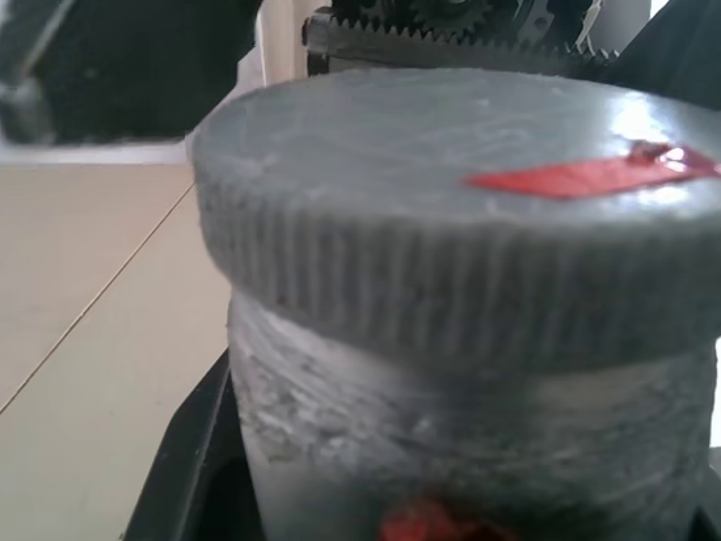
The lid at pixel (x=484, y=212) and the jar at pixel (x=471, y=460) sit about 3 centimeters from each other.
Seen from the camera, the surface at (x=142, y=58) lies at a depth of 8 centimeters.
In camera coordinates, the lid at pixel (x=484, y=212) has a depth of 5 centimeters.
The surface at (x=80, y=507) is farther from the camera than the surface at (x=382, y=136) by 20 centimeters.
